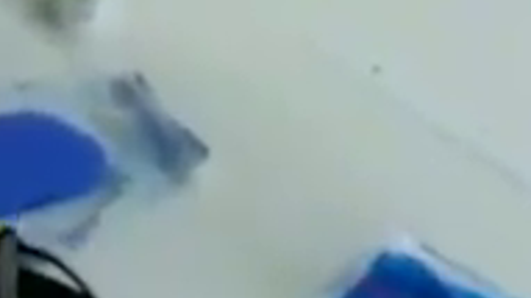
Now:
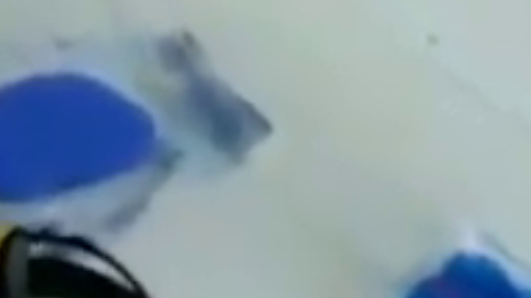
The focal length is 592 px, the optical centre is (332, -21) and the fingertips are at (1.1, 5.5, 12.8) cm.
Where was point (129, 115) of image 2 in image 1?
[83, 146]
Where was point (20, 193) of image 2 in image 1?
out of view
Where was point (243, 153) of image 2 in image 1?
[184, 174]
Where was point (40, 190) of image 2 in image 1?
[5, 211]
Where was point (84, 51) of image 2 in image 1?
[42, 92]
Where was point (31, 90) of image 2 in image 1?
out of view
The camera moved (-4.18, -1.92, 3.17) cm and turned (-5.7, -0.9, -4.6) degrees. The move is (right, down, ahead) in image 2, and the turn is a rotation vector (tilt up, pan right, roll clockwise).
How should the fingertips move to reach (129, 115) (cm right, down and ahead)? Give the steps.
Same point in image 1: (83, 146)
Lens distortion: too large to triangulate
Estimated depth ≈ 31.0 cm
Right of the camera ≈ -11.4 cm
Down from the camera ≈ 7.6 cm
Offset = (right, down, depth) − fingertips = (-11.4, 7.6, 31.0) − (1.1, 5.5, 12.8) = (-12.5, 2.1, 18.2) cm
Would the fingertips close on that exact spot? no
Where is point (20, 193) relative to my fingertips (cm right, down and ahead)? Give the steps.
Same point in image 1: out of view, so can't triangulate
Estimated depth ≈ 24.5 cm
Right of the camera ≈ -15.2 cm
Down from the camera ≈ 10.4 cm
Offset = (right, down, depth) − fingertips = (-15.2, 10.4, 24.5) − (1.1, 5.5, 12.8) = (-16.3, 4.9, 11.7) cm
Would the fingertips close on that exact spot? no
